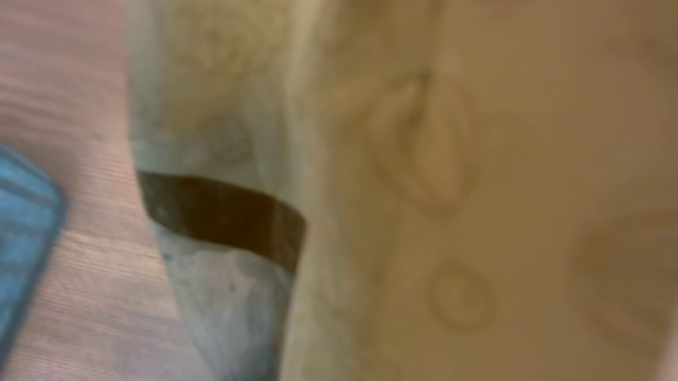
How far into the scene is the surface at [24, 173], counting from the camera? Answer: 0.385 metres.
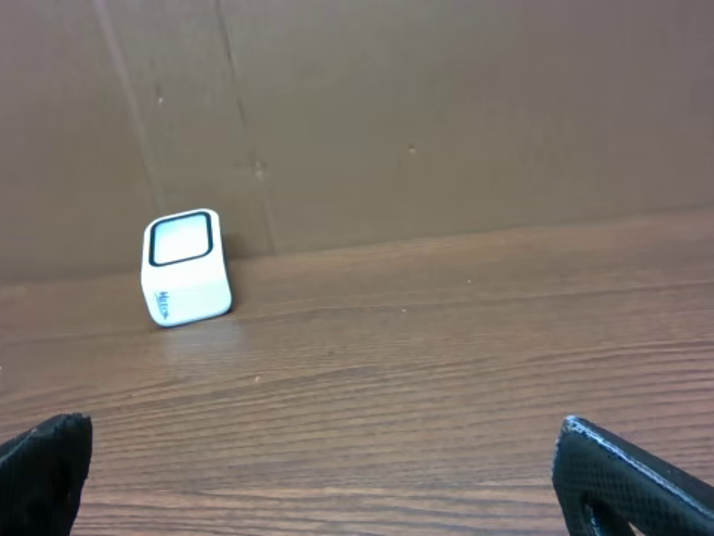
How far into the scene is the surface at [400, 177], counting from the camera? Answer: 0.611 metres.
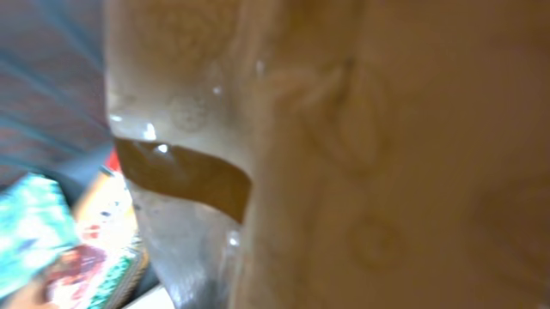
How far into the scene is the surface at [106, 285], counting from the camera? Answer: 0.247 metres.
